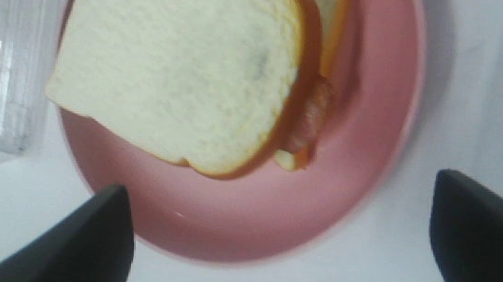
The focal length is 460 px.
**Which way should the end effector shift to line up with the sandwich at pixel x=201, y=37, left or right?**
left

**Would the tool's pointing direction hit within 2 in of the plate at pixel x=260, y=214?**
No

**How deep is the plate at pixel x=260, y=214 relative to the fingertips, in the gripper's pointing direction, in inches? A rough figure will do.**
4

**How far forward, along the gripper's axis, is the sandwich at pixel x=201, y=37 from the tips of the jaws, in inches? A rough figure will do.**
4

